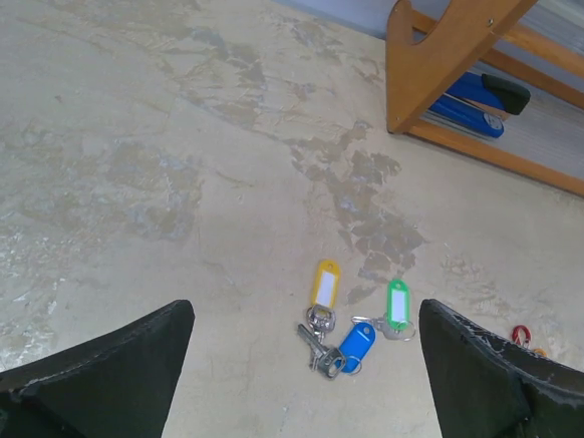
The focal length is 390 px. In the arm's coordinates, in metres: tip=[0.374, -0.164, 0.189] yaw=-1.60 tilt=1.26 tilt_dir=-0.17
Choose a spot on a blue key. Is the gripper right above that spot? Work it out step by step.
Blue key: at (356, 346)
Spot straight below the gripper: (223, 359)
Gap right in the image ≈ 0.112 m
Gap up in the image ≈ 0.015 m
Image right, in the arm's axes = (cos(yaw), sin(yaw)) = (cos(-1.60), sin(-1.60)) = (-0.029, -1.000)
Image up, in the arm's axes = (-sin(yaw), cos(yaw)) = (1.000, -0.029)
Move = gap right × image right + gap up × image up = 0.112 × (-0.029, -1.000) + 0.015 × (1.000, -0.029) = (0.012, -0.112) m
Goal = tip + move = (0.374, -0.164) + (0.012, -0.112) = (0.386, -0.276) m
Distance to move = √(0.012² + (-0.112)²) = 0.113 m
Lined up (within 0.02 m)? 0.113 ≥ 0.02, so no
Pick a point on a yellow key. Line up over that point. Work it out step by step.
Yellow key: at (324, 284)
Spot straight below the gripper: (223, 359)
Gap right in the image ≈ 0.081 m
Gap up in the image ≈ 0.067 m
Image right, in the arm's axes = (cos(yaw), sin(yaw)) = (cos(-1.60), sin(-1.60)) = (-0.029, -1.000)
Image up, in the arm's axes = (-sin(yaw), cos(yaw)) = (1.000, -0.029)
Move = gap right × image right + gap up × image up = 0.081 × (-0.029, -1.000) + 0.067 × (1.000, -0.029) = (0.065, -0.083) m
Goal = tip + move = (0.374, -0.164) + (0.065, -0.083) = (0.439, -0.247) m
Distance to move = √(0.065² + (-0.083)²) = 0.105 m
Lined up already (within 0.02 m)? 0.105 ≥ 0.02, so no
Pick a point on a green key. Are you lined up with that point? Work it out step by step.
Green key: at (398, 303)
Spot straight below the gripper: (223, 359)
Gap right in the image ≈ 0.158 m
Gap up in the image ≈ 0.058 m
Image right, in the arm's axes = (cos(yaw), sin(yaw)) = (cos(-1.60), sin(-1.60)) = (-0.029, -1.000)
Image up, in the arm's axes = (-sin(yaw), cos(yaw)) = (1.000, -0.029)
Move = gap right × image right + gap up × image up = 0.158 × (-0.029, -1.000) + 0.058 × (1.000, -0.029) = (0.053, -0.160) m
Goal = tip + move = (0.374, -0.164) + (0.053, -0.160) = (0.427, -0.324) m
Distance to move = √(0.053² + (-0.160)²) = 0.169 m
Lined up (within 0.02 m)? 0.169 ≥ 0.02, so no
